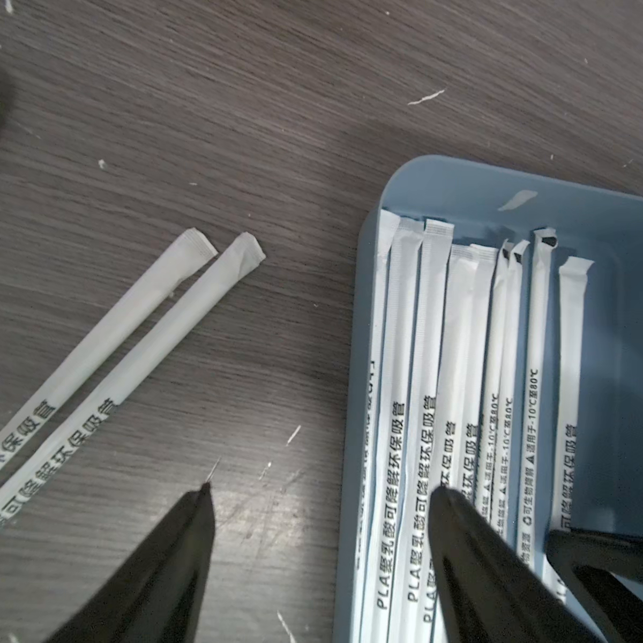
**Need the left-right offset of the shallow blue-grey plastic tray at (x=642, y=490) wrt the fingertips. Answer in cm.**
18.0 centimeters to the right

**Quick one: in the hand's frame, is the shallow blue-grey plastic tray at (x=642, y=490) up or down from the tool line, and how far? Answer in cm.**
8.1 centimeters down

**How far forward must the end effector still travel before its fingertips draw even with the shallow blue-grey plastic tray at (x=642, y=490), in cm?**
about 7.1 centimeters

